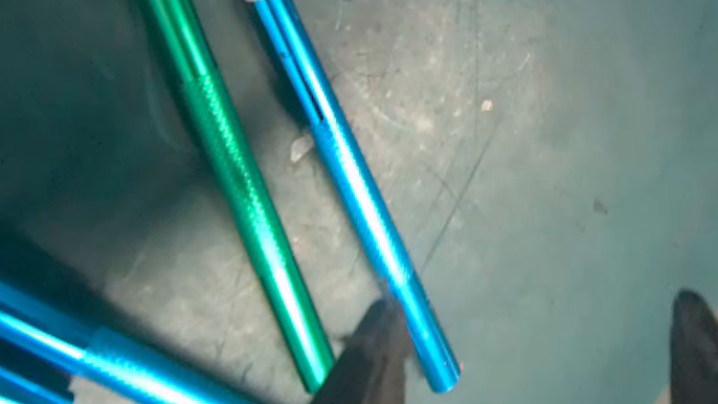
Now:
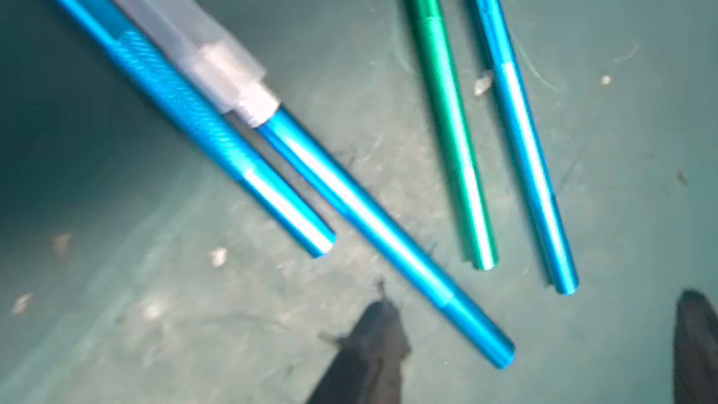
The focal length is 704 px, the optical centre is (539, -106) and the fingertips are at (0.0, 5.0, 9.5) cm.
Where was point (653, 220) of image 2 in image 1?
[566, 265]
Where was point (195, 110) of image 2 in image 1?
out of view
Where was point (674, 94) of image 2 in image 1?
[586, 104]
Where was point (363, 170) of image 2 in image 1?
[121, 296]
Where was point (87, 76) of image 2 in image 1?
out of view
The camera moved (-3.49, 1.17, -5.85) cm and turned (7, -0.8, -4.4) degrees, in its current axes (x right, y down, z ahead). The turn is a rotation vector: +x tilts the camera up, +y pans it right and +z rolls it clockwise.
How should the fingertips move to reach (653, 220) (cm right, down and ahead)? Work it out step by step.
In image 1: (566, 265)
Lens distortion: small
Corrected for the turn = (566, 265) rotated by (-7, 0.8, 4.4) degrees = (544, 385)
Disparity in y = 385 - 220 = 165 px
Pixels from centre = 385 - (-106) = 491 px
Depth = (focal length · move down - pixels from centre · move ahead) / disparity = (704 · 1.17 - 491 · (-5.85)) / 165 = (823.68 - (-2872.35)) / 165 = 3696.03 / 165 = 22.4 cm
Right of the camera ≈ 3.6 cm
Down from the camera ≈ 9.7 cm
From the fingertips = (right, down, depth) - fingertips = (3.6, 9.7, 22.4) - (0.0, 5.0, 9.5) = (3.6, 4.7, 12.9) cm
Between the fingers? no
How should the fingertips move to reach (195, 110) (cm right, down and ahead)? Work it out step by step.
In image 1: out of view, so can't triangulate
Estimated depth ≈ 15.4 cm
Right of the camera ≈ -7.5 cm
Down from the camera ≈ 4.4 cm
From the fingertips = (right, down, depth) - fingertips = (-7.5, 4.4, 15.4) - (0.0, 5.0, 9.5) = (-7.5, -0.6, 5.9) cm
Between the fingers? no
